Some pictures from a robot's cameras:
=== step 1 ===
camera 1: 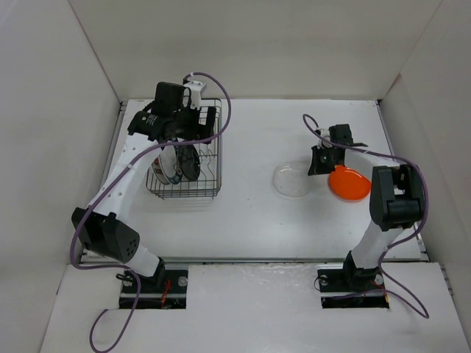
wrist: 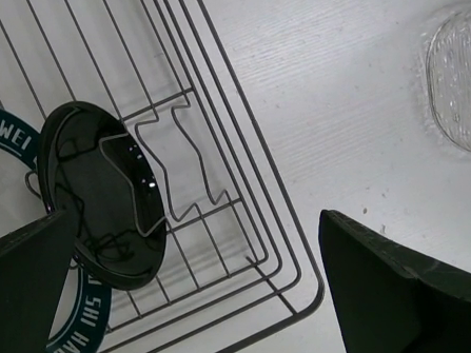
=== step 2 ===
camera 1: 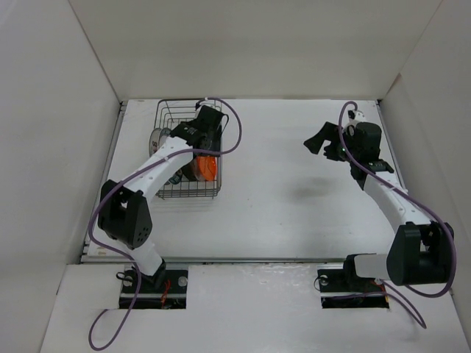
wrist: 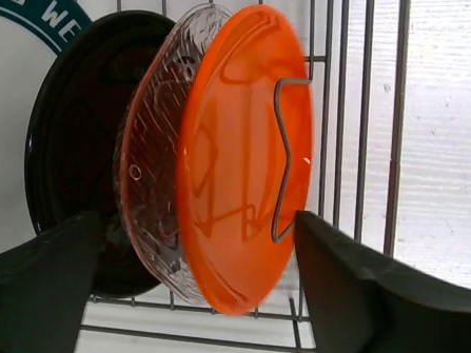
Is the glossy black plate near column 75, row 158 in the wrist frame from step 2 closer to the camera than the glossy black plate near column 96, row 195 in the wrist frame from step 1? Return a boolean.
True
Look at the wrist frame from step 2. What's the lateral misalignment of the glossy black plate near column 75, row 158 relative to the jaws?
Left 55 millimeters.
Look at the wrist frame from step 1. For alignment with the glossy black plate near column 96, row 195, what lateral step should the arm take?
Left 78 millimeters.
